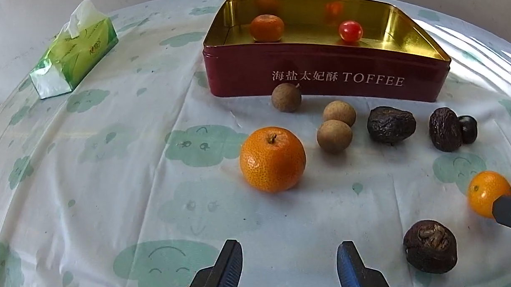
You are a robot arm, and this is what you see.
1. 9 centimeters wide hole, the orange at pixel [271, 154] pass or not
Return a boolean.
true
2. How far from the camera would you say the dark wrinkled fruit at pixel [429, 244] is, in cm? Reply in plain English.
About 12.7 centimeters from the camera.
3. Tell me the distance from the viewpoint to the orange at pixel [271, 154]. Measure in cm. Reply in plain English.
The camera is 14.5 centimeters from the orange at pixel [271, 154].
